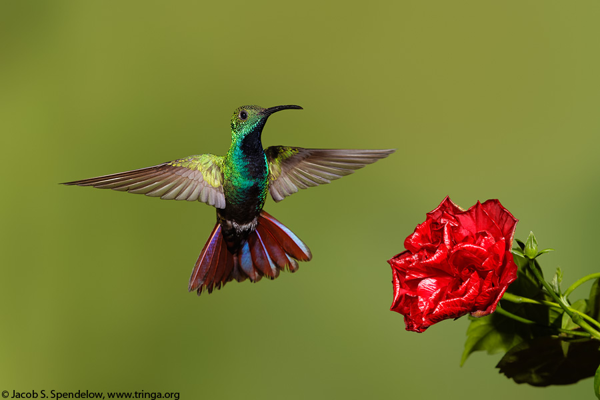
Compute the depth of the red hibiscus flower seen at (455, 265) in camera coordinates.
[a] 51.3cm
[b] 31.5cm
-> b
Along the viewing direction, how far away is the hummingbird seen at (244, 198)?
[a] 412.4cm
[b] 38.9cm
[c] 187.7cm
[d] 85.4cm
-> b
How far does the surface at (199, 180) lie from the point of view of this shot?
[a] 21.0cm
[b] 5.9cm
[c] 39.6cm
[d] 11.2cm
-> c
is the camera less than 60cm away from the surface at (426, 259)
[a] No
[b] Yes
-> b
What's the z-distance of the surface at (499, 225) from the camera?
[a] 3.9cm
[b] 15.7cm
[c] 31.4cm
[d] 7.9cm
-> c
How far from the camera would you say the surface at (441, 223) is?
[a] 31.7cm
[b] 63.0cm
[c] 125.2cm
-> a
